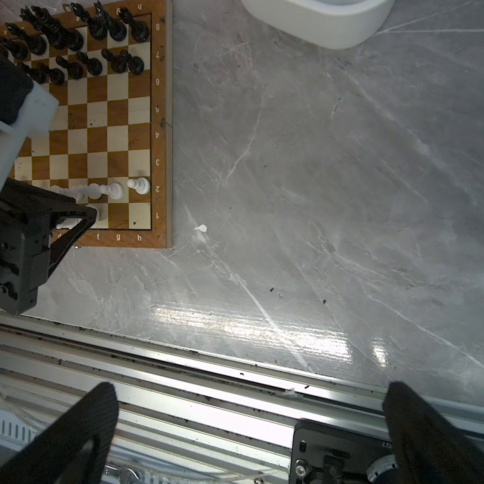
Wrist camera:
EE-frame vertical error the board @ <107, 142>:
Up 4 centimetres
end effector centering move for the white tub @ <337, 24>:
Right 7 centimetres, up 13 centimetres
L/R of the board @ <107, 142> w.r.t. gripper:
Left
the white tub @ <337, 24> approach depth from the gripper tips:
19 centimetres
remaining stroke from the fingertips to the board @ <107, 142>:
25 centimetres
